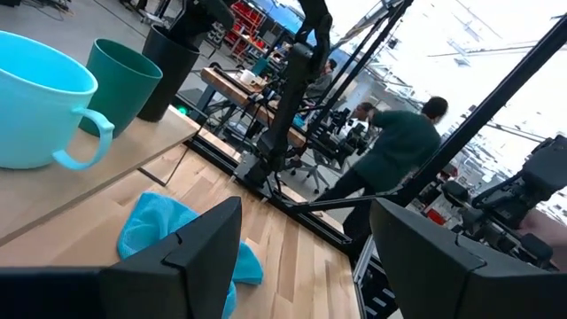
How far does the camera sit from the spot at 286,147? 0.794m
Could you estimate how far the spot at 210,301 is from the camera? 0.075m
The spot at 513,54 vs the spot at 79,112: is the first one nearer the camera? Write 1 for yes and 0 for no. 0
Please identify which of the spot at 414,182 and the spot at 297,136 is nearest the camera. The spot at 414,182
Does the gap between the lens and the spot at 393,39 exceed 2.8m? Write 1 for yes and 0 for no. 1
